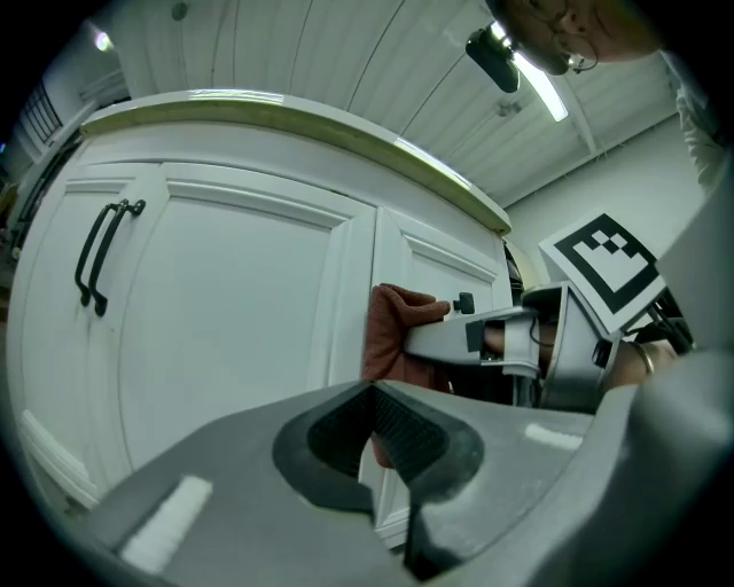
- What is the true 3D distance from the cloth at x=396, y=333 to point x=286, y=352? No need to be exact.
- roughly 97 millimeters
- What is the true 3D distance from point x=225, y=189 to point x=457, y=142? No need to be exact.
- roughly 2738 millimeters
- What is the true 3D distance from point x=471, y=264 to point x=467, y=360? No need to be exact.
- roughly 214 millimeters
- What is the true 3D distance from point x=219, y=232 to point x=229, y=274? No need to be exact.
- roughly 47 millimeters
